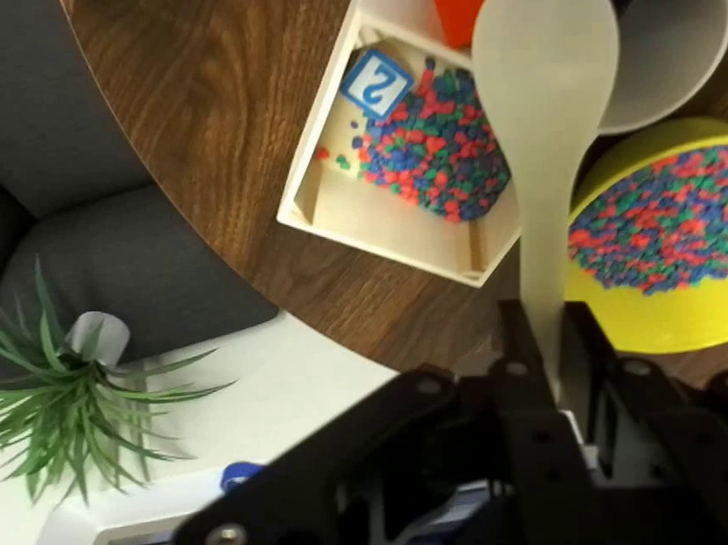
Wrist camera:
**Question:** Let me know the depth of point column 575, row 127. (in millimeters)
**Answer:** 141 mm

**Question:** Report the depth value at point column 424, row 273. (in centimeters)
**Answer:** 47.6 cm

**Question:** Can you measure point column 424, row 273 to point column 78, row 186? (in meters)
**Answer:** 1.052 m

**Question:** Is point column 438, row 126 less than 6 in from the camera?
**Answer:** no

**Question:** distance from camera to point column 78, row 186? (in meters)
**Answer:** 1.315 m

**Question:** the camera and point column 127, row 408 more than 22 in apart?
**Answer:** yes

